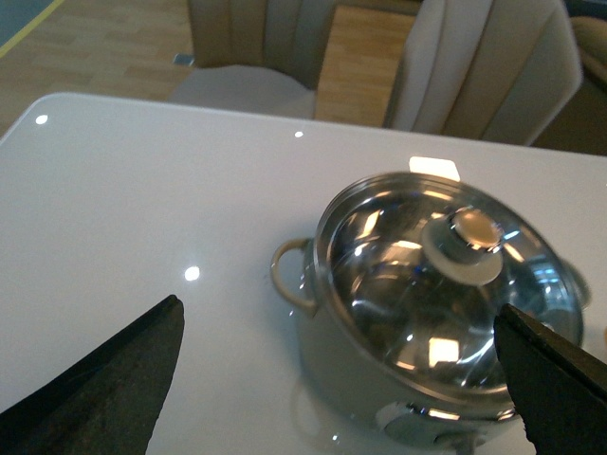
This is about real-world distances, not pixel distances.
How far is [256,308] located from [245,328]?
28 mm

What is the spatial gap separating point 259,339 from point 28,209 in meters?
0.35

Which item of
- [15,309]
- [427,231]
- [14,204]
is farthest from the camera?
[14,204]

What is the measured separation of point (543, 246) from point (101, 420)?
39.6cm

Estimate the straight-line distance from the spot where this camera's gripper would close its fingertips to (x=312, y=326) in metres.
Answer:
0.24

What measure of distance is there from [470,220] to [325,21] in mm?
1081

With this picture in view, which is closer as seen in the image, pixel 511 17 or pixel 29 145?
pixel 29 145

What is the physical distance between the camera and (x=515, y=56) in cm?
98.5

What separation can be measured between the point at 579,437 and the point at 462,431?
0.25 meters

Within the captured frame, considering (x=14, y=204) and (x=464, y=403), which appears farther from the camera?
(x=14, y=204)

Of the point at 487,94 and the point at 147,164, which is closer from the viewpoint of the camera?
the point at 147,164

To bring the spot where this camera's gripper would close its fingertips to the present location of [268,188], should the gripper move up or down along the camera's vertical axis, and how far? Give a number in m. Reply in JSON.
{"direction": "up", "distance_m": 0.090}

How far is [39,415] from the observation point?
60 mm

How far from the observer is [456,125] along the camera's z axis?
1.17 m

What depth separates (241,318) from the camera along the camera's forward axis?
0.43m

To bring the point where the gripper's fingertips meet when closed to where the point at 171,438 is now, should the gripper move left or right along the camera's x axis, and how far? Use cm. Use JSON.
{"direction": "left", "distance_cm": 13.1}

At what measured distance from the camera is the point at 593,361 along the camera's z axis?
0.08 metres

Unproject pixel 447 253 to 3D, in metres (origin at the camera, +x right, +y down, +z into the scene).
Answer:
(0.117, 0.016, 0.305)

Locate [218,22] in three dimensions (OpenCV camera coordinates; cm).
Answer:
(-28.2, -71.1, 126.4)

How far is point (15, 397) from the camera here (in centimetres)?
35.3

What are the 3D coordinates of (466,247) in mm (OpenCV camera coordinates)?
(126, 11, 290)

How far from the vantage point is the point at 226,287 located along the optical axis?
1.492ft

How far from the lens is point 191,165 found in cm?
58.6

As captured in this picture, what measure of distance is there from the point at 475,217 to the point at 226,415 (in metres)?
0.29

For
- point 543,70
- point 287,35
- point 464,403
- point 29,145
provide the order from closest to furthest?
1. point 464,403
2. point 29,145
3. point 543,70
4. point 287,35

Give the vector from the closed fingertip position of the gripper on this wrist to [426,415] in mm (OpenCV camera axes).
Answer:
(80, 110, 169)

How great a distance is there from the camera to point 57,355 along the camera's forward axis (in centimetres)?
38.0
